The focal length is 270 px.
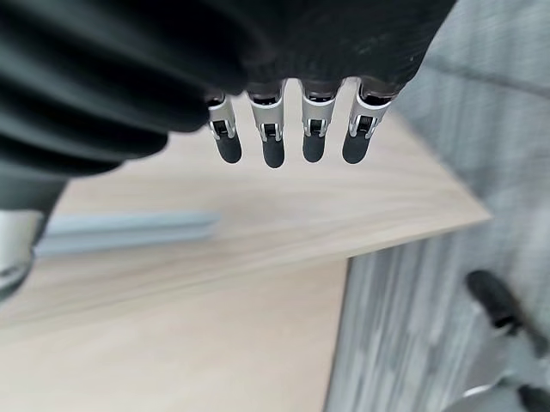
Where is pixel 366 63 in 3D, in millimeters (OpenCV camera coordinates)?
(29, -43, 76)

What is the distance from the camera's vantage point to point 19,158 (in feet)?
0.277

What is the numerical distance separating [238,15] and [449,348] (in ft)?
2.633

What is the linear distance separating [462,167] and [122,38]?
70.4 cm

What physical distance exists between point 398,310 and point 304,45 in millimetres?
790

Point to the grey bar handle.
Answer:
(128, 230)

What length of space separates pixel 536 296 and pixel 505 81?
41.7 cm

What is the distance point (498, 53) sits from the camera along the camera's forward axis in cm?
52.2

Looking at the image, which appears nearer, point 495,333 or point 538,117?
point 538,117

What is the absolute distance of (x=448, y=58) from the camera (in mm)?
585

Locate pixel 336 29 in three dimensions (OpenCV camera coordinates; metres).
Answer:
(0.017, -0.045, 0.065)

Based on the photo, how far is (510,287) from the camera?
1.783 ft

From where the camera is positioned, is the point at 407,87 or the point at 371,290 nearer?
the point at 407,87

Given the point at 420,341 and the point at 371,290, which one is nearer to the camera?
the point at 420,341

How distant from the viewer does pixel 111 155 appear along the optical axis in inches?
3.11

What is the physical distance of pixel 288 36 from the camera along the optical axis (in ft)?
0.206

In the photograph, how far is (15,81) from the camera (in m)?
0.066

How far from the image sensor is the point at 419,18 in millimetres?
64
